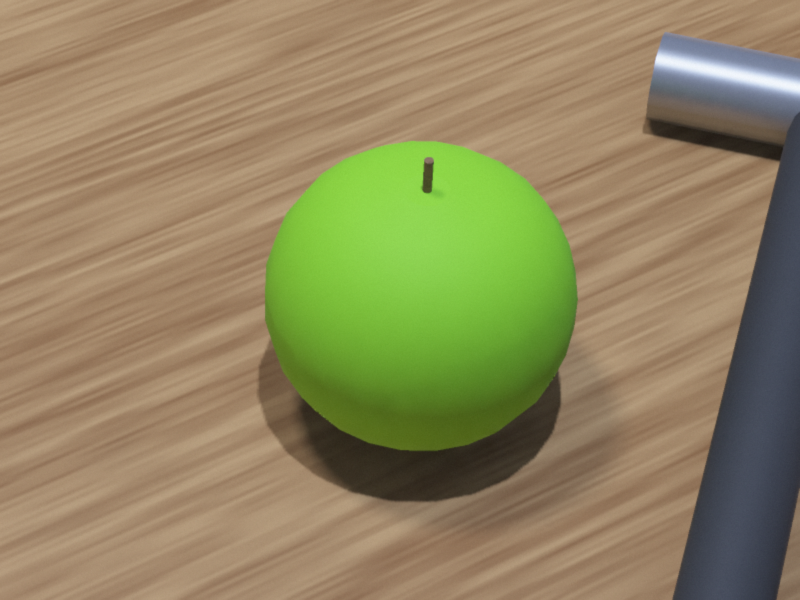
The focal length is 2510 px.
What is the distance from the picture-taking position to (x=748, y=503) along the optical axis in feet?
2.065

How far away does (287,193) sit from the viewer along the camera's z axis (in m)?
0.739

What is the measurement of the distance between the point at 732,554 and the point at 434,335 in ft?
0.299

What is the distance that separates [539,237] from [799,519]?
10.4cm

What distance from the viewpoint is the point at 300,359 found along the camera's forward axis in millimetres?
637

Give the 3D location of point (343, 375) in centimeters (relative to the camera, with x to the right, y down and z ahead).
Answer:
(-1.4, 1.9, 62.9)

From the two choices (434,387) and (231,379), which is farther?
(231,379)

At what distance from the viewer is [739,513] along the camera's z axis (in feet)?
2.057

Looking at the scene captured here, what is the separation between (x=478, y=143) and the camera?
758 millimetres

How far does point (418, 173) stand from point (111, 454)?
0.372 feet

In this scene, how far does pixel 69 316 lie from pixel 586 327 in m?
0.145

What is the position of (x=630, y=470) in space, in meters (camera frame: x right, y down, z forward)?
(0.061, 0.045, 0.669)

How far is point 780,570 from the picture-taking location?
0.627 m

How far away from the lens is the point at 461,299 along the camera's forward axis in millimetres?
620

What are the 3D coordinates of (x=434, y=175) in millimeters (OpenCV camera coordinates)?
(9, -32, 636)

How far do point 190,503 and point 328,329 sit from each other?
0.215 feet

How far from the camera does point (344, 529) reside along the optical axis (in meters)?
0.651

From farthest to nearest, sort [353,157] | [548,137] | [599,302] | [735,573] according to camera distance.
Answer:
[548,137], [599,302], [353,157], [735,573]

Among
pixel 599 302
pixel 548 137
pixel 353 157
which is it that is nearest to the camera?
pixel 353 157

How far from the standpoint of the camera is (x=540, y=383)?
2.112ft

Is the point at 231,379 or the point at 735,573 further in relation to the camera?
the point at 231,379

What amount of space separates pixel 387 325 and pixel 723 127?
0.177 metres
